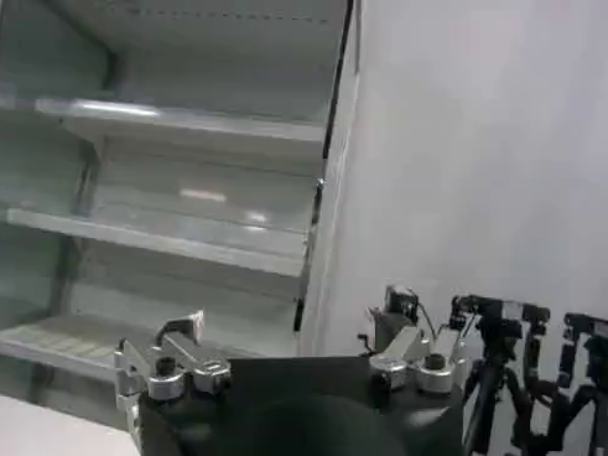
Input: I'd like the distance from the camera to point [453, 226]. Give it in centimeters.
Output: Approx. 152.8 centimeters.
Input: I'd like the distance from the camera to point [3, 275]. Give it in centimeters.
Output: Approx. 119.7 centimeters.
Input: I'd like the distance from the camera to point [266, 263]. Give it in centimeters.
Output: Approx. 103.3 centimeters.
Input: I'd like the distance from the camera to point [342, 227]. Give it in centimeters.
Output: Approx. 154.0 centimeters.
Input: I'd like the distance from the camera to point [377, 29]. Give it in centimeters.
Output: Approx. 159.9 centimeters.
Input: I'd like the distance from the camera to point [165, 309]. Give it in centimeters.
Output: Approx. 142.9 centimeters.
